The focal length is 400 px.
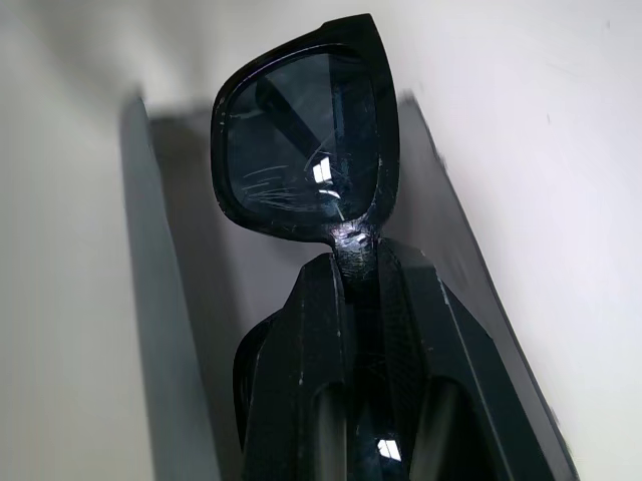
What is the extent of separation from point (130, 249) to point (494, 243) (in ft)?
0.52

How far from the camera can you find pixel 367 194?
0.10 meters

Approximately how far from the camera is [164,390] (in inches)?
4.93

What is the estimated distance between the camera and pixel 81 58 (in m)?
0.17

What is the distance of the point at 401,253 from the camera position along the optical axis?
0.09m

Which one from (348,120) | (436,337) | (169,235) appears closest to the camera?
(436,337)

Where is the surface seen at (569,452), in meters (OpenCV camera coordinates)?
(0.099, 0.084, 0.155)

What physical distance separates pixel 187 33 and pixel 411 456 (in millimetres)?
202

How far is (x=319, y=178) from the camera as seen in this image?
0.11 metres

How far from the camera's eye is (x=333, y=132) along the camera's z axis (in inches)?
4.28

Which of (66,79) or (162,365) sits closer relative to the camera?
(162,365)

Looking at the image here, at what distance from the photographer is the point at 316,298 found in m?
0.07

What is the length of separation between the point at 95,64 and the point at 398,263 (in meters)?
0.16

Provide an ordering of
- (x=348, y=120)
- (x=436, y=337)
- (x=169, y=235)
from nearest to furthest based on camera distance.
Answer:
(x=436, y=337), (x=348, y=120), (x=169, y=235)

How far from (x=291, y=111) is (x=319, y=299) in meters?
0.06

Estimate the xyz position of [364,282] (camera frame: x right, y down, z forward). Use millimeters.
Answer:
(11, 10, 96)

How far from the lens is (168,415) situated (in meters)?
0.12

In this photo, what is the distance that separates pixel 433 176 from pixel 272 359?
0.16 meters

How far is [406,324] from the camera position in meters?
0.07

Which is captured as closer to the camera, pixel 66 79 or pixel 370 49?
pixel 370 49

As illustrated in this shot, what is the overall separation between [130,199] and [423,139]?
144 millimetres

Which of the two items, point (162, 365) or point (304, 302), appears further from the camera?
point (162, 365)

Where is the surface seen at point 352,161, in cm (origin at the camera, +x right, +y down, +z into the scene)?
(0.9, -2.0, 10.5)
